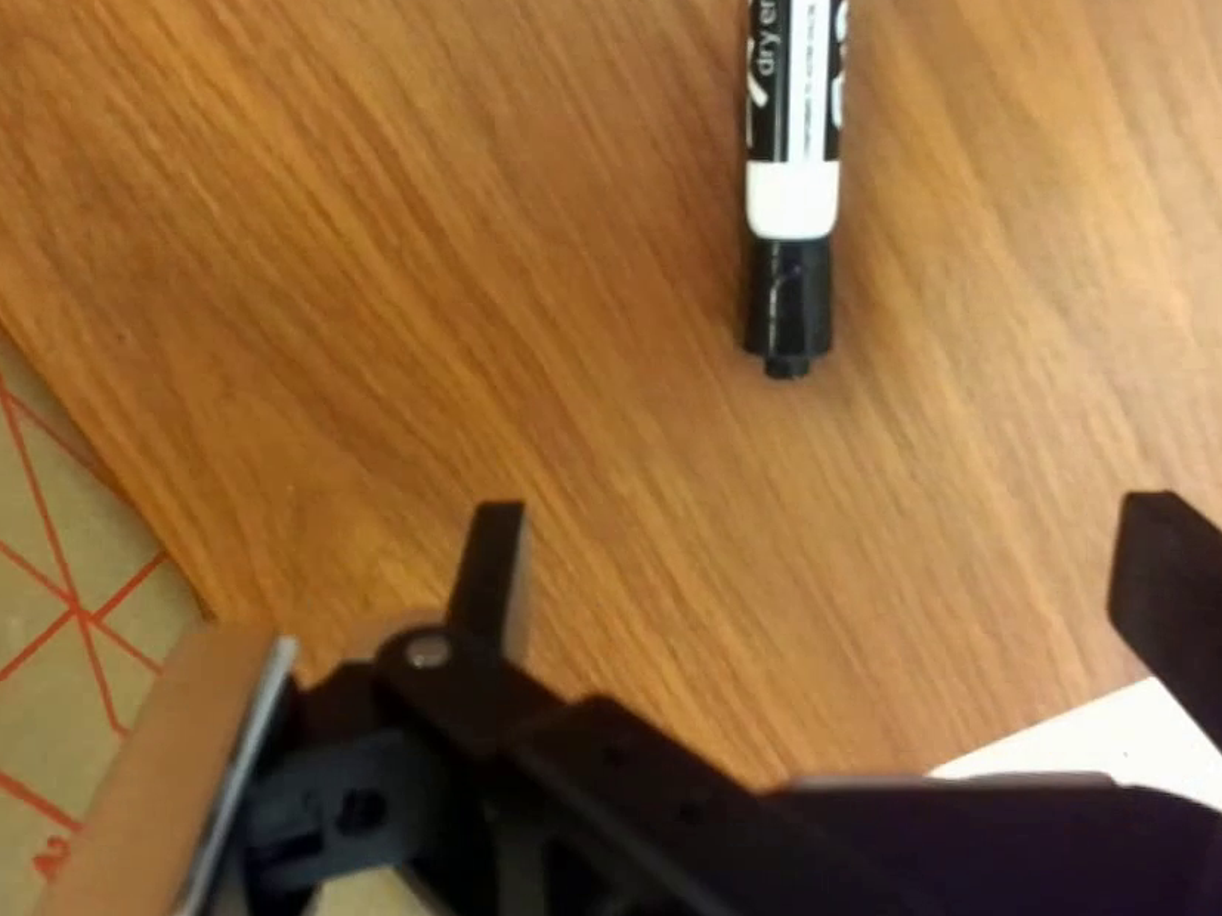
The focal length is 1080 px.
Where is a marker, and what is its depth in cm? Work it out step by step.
Position in the image: (806, 185)
Edges: (745, 125), (840, 129)
Size in pixels = √((840 - 745)² + (129 - 125)²) = 95 px
Actual size ≈ 1.7 cm
Depth = focal length × actual size / size in pixels = 1080 × 1.7 / 95 = 19.3 cm
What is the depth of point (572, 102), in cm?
21.4
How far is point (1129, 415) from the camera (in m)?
0.229
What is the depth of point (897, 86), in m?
0.211
